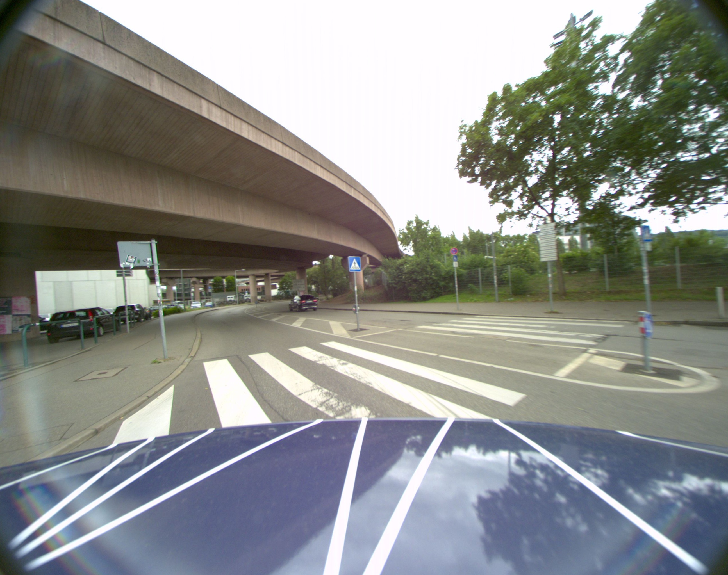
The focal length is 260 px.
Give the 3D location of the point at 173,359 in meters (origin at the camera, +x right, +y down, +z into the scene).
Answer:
(-5.29, 1.90, 7.05)

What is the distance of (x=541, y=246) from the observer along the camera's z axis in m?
11.4

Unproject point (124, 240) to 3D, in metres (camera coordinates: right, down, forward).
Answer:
(-17.24, -3.54, 18.27)

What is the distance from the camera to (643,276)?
15.1 meters

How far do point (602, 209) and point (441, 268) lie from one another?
37.7 ft

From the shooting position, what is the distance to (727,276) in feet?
41.3

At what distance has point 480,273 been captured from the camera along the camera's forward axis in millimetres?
21976

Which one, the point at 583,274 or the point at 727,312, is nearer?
the point at 727,312

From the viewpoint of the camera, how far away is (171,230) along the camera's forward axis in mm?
13132

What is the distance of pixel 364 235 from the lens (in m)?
32.5

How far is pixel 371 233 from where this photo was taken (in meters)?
30.9

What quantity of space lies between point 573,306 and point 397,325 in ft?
32.2

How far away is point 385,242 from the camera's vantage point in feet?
133

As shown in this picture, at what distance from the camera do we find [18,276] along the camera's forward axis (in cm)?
1425

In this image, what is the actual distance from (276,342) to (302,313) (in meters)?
13.9

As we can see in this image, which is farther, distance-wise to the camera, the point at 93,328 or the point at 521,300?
the point at 521,300

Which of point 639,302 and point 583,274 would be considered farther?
point 583,274

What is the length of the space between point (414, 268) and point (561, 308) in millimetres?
11712

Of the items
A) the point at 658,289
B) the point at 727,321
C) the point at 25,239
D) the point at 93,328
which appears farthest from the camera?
the point at 25,239

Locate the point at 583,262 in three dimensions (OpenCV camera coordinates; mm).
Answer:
(15598, -1962, 18305)

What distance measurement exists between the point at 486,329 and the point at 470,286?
1186 cm

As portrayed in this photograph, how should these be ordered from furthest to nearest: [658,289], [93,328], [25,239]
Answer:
[25,239]
[658,289]
[93,328]

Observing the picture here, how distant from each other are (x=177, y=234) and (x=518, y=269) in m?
21.5
